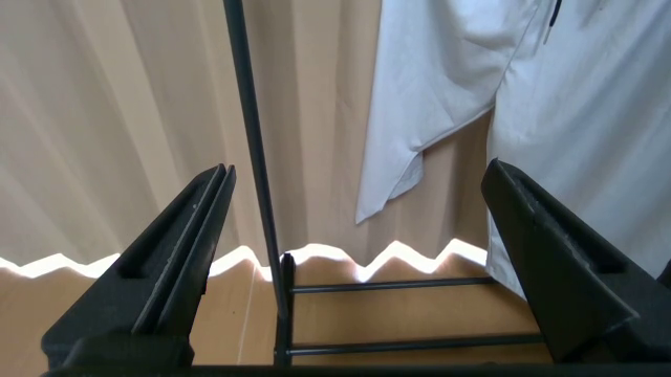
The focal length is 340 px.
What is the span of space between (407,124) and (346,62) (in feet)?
0.523

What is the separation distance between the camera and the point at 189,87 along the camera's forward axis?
664 mm

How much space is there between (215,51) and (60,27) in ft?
0.913

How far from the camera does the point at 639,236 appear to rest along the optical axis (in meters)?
0.448

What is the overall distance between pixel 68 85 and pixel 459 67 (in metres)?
0.719

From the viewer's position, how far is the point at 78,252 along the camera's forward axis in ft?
3.106

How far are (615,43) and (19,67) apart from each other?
0.907m

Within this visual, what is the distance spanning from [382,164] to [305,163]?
9.18 inches

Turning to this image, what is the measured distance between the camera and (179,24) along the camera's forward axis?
1.955 ft

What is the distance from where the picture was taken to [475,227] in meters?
0.904

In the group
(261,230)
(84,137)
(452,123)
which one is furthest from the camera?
(261,230)

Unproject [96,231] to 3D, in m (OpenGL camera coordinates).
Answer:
(-0.626, -0.119, -0.900)

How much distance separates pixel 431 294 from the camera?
2.927 feet

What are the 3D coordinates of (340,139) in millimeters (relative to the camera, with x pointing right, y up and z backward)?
(14, 104, -758)

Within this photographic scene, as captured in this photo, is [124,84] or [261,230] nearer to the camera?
[124,84]

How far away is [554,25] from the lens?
41.1cm

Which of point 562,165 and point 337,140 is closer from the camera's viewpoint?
point 562,165

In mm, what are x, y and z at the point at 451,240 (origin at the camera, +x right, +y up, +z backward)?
(319, -145, -932)

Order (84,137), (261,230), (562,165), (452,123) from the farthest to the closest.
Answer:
(261,230)
(84,137)
(452,123)
(562,165)

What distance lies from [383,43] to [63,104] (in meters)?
0.626

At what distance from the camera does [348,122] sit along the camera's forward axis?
27.63 inches

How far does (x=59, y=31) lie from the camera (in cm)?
61.3
